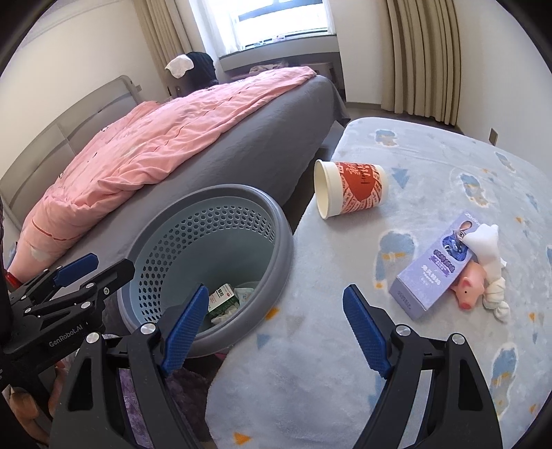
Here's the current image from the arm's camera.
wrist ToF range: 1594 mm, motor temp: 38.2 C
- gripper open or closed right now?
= Open, fingers spread apart
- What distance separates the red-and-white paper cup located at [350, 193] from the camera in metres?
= 0.220
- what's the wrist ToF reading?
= 1594 mm
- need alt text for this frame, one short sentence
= A robot gripper with blue-tipped fingers reaches over a patterned tabletop in a bedroom.
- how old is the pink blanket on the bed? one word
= Unknown
